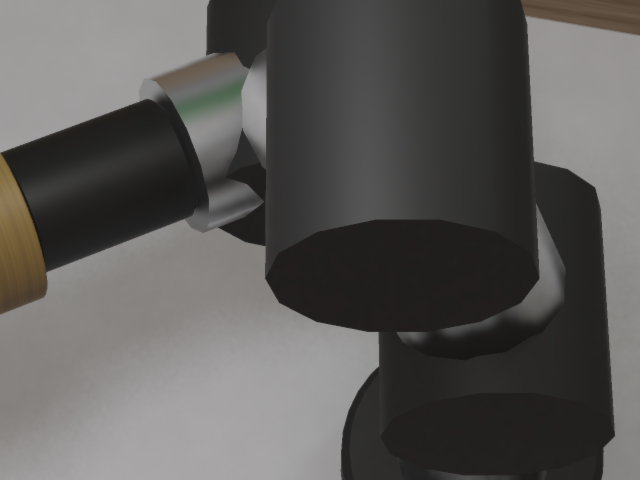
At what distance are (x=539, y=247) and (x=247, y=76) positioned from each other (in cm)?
19.3

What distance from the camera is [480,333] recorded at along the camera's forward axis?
0.921 m

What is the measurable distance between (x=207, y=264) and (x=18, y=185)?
0.709 feet

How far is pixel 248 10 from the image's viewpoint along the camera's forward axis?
1063mm

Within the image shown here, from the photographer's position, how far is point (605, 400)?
957mm

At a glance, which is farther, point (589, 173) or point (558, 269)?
point (589, 173)

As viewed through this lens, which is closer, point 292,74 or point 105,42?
point 292,74

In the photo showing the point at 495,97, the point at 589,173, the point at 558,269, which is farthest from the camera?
the point at 589,173

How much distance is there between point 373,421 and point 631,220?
18.9cm

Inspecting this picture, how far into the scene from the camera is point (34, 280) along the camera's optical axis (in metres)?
1.018

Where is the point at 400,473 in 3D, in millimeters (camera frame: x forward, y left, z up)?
(1131, -39, -112)

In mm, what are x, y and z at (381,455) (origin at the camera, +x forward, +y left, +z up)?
(1135, -30, -104)

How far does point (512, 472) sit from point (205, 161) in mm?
190

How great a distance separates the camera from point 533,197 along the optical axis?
841 mm

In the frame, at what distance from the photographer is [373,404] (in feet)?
3.762

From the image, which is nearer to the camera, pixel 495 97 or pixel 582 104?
pixel 495 97

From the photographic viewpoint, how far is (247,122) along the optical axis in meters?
1.020

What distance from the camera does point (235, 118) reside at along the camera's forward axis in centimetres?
103.8

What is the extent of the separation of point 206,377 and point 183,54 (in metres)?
0.189

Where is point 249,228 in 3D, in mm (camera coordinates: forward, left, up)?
(1085, 33, 5)

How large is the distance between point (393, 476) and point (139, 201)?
0.199m

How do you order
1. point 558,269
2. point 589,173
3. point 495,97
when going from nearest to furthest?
point 495,97, point 558,269, point 589,173

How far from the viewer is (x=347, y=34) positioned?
32.57 inches
